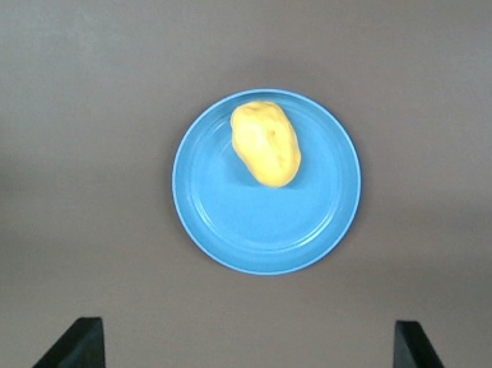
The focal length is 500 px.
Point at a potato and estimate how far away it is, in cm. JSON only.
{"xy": [264, 143], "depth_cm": 48.4}
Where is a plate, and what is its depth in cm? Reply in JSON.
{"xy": [283, 226], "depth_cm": 54.0}
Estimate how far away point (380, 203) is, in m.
0.549
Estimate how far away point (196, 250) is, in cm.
55.4
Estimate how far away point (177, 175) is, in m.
0.525
